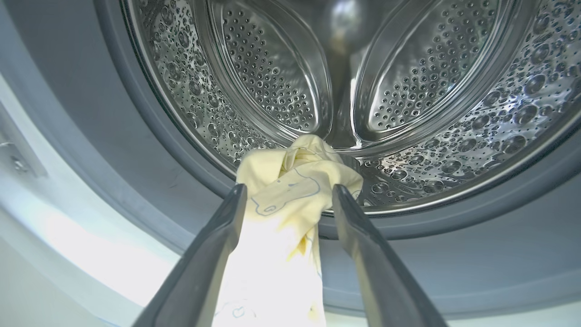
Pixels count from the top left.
Work out how far the point at [66, 112] is from the camera's viewpoint.
Options: 0.098 meters | 0.056 meters
Answer: 0.098 meters
Tell me whether the point at [305, 192] is closer to the camera than the point at [60, 117].
Options: No | Yes
Answer: No
how far away is the point at [327, 103] from the camera in this shot
Options: 0.210 meters | 0.410 meters
Answer: 0.410 meters
Please compute the straight-line distance between the point at [327, 103] and the point at [66, 112].
Options: 0.366 meters | 0.901 meters | 0.233 meters | 0.574 meters
Answer: 0.366 meters
At what distance from the camera does the point at [110, 60] appear?
Options: 0.254 meters | 0.128 meters | 0.065 meters | 0.502 meters
Answer: 0.128 meters
Camera distance of the point at [314, 235]?
Options: 0.304 meters | 0.160 meters | 0.085 meters
Answer: 0.160 meters
In this picture, how far from the camera is the point at [529, 179]?
Options: 0.071 meters | 0.021 meters | 0.039 meters | 0.131 meters
Answer: 0.131 meters
Please compute the straight-line distance between the point at [305, 192] and the point at [529, 179].
Options: 0.037 meters | 0.145 meters | 0.073 meters | 0.019 meters
Answer: 0.145 meters
